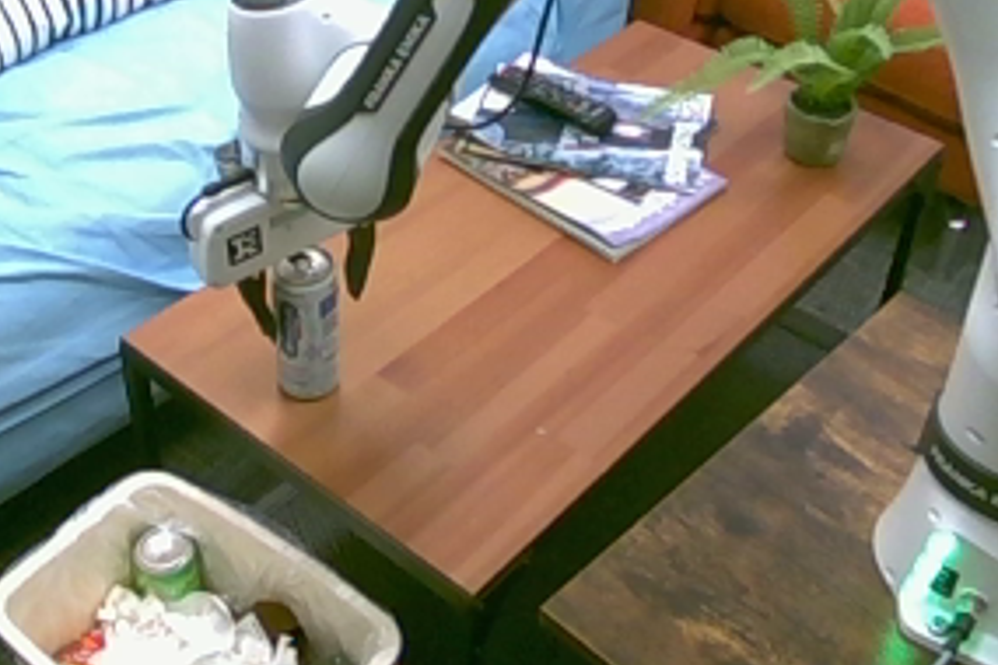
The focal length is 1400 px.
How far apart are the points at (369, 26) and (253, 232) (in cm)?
21.4
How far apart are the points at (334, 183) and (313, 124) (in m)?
0.04
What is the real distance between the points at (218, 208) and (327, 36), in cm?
17.7
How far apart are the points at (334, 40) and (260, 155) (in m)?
0.12
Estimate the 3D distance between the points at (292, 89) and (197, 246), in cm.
16.8
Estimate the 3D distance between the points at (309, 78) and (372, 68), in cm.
13.0
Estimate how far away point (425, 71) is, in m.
0.91
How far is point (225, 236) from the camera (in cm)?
111.3
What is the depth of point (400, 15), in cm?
89.5
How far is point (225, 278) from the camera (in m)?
1.14
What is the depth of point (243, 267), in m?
1.14
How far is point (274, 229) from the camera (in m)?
1.14
